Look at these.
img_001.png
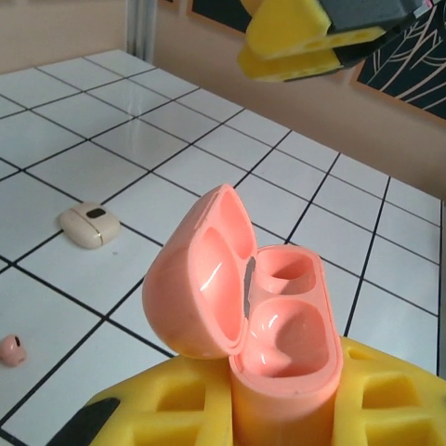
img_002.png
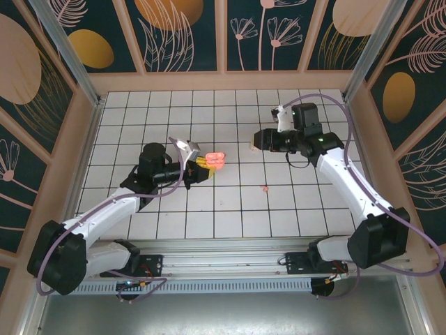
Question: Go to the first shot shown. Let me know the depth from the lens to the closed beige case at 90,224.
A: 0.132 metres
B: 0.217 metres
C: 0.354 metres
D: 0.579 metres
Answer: C: 0.354 metres

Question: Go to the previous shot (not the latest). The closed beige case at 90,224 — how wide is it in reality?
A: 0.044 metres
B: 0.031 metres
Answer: A: 0.044 metres

